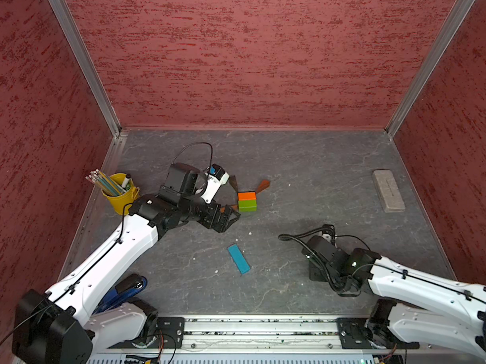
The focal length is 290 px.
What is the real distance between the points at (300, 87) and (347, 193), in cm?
42.9
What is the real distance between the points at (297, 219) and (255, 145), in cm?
35.5
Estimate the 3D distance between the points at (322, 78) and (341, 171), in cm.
35.8
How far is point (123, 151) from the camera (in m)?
1.16
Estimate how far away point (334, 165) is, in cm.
112.1
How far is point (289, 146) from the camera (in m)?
1.19
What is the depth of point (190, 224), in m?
0.69
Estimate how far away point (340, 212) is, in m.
0.99
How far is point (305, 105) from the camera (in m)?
1.16
